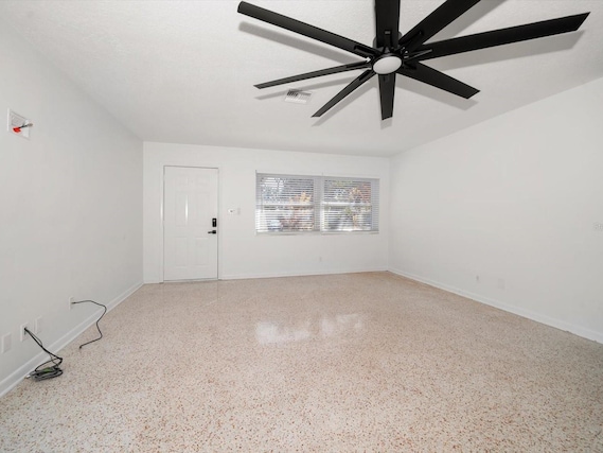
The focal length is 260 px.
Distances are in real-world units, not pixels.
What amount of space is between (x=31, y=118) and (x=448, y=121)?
14.6 feet

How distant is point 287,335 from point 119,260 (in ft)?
8.69

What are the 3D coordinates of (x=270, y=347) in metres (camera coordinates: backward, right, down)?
(-2.28, -0.28, 1.09)

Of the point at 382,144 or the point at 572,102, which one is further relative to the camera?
the point at 382,144

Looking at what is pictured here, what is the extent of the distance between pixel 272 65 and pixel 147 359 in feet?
8.82

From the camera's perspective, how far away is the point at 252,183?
485 centimetres

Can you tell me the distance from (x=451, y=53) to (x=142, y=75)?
8.28ft

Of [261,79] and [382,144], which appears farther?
[382,144]

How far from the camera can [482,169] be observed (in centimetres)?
360

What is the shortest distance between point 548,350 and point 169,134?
17.3 feet

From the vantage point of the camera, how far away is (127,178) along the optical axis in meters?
3.73

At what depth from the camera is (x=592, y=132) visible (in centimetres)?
255

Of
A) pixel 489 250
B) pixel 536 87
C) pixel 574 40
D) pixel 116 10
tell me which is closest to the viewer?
pixel 116 10

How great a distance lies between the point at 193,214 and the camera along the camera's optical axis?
462 centimetres

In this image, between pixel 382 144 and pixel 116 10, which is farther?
pixel 382 144

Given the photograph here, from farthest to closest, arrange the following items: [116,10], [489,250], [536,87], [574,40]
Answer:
1. [489,250]
2. [536,87]
3. [574,40]
4. [116,10]

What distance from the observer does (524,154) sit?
310 centimetres

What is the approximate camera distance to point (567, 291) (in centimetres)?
272

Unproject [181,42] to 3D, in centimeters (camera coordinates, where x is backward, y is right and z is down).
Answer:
(-191, -91, -139)

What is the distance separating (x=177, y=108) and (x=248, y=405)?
10.4 ft

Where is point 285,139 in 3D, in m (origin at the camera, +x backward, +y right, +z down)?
(-4.27, -0.27, -1.45)

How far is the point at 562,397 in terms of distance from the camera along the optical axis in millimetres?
1711

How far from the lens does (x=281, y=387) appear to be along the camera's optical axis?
1.74 m
